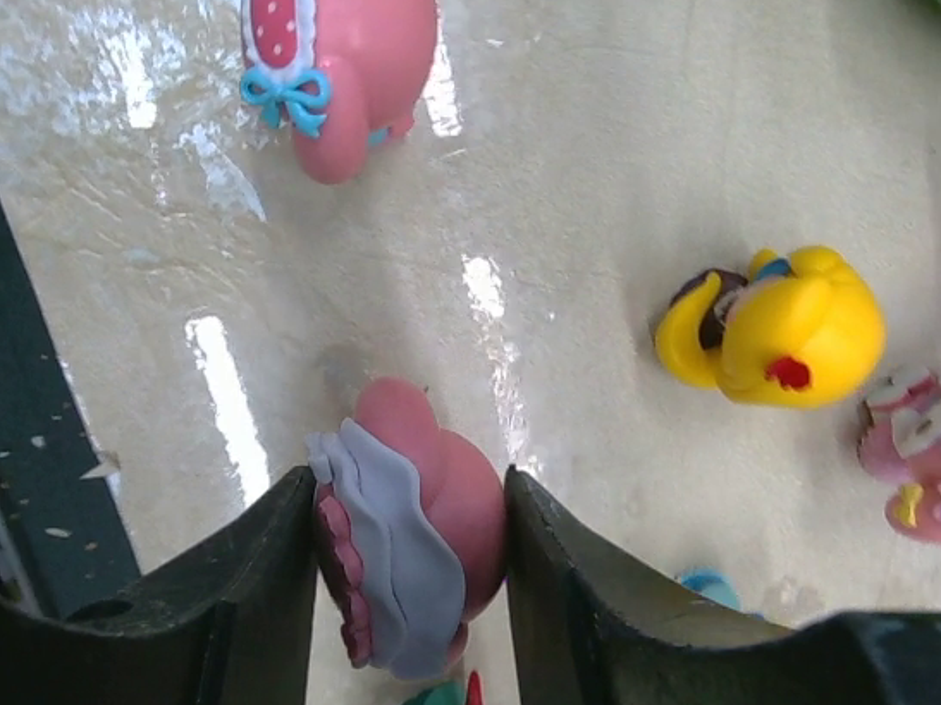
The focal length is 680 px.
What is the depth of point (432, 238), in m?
0.18
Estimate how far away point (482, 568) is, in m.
0.12
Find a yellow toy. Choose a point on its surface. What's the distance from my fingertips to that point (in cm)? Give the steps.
Where the fingertips would meet: at (413, 482), depth ≈ 14.9 cm
Yellow toy: at (790, 334), depth ≈ 13.9 cm
Ahead = object depth − fingertip depth = 13.9 − 14.9 = -1.0 cm
Right of the fingertips ≈ 7.8 cm
Down from the fingertips ≈ -3.2 cm
Total distance = √(ahead² + right² + down²) = √((-1.0)² + 7.8² + (-3.2)²) = 8.5 cm
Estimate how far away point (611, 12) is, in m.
0.17
